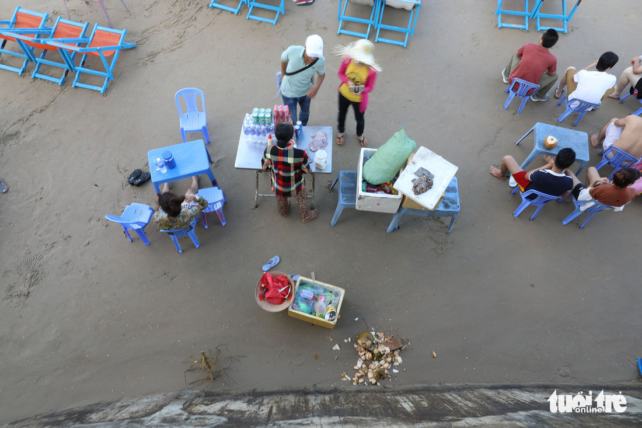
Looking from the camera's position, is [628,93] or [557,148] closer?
[557,148]

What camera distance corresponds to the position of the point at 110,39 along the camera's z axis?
6883 mm

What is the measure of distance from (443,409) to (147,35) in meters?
8.57

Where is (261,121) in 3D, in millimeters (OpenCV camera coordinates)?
(-800, -1246, 4684)

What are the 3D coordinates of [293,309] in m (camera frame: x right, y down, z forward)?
(-0.34, 1.17, 4.28)

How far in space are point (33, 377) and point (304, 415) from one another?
133 inches

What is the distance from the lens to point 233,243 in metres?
5.04

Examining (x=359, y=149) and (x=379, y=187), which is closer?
(x=379, y=187)

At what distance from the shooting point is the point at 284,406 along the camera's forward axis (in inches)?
142

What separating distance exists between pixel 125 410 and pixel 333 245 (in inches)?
122

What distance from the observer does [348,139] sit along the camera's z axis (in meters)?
6.05

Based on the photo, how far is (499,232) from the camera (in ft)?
17.0

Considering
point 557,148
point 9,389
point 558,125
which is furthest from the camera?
point 558,125

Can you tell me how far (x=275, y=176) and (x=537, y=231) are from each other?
157 inches

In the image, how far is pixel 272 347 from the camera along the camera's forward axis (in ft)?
14.2

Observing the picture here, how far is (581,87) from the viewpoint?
567 cm

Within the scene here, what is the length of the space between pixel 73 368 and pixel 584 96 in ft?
27.4

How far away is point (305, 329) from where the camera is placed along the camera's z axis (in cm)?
445

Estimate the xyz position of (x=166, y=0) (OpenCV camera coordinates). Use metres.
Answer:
(-3.56, -4.92, 7.98)

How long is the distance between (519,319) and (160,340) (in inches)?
183

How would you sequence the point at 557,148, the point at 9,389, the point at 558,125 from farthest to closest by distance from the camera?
the point at 558,125
the point at 557,148
the point at 9,389

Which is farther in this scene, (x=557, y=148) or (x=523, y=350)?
(x=557, y=148)

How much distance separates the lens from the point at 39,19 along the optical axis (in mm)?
7059
